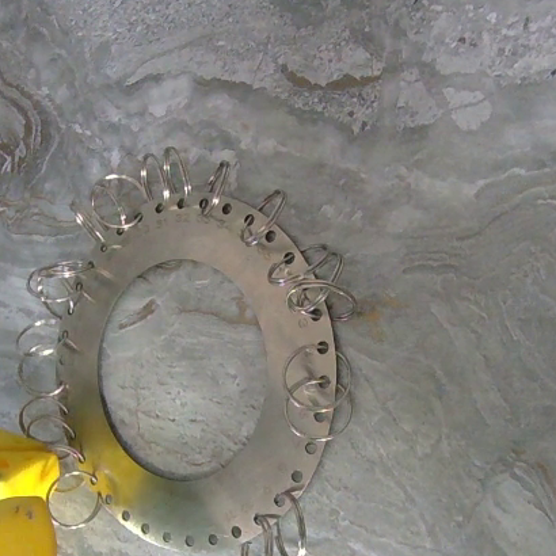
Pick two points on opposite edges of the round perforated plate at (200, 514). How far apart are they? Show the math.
True span ~ 13.4 cm
Edges: (166, 206), (233, 544)
Apparent span = sqrt((233 - 166)**2 + (544 - 206)**2) = 345 px
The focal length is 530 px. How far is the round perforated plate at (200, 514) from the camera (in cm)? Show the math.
Depth = focal length * true span / apparent span = 530 * 13.4 / 345 = 20.6 cm
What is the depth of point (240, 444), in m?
0.20
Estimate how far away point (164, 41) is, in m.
0.22
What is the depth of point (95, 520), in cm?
22.8
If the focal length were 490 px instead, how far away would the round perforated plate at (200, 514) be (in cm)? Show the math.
Depth = focal length * true span / apparent span = 490 * 13.4 / 345 = 19.0 cm
